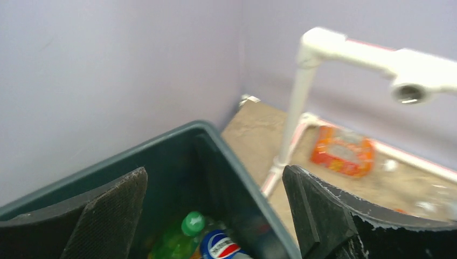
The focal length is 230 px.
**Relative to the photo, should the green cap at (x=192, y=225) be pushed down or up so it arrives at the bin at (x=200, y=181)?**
up

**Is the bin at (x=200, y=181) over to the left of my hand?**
Yes.

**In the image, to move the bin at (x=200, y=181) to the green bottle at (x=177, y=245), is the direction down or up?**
down

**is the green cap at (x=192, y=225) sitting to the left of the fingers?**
Yes.

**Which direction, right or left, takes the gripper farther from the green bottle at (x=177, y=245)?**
right

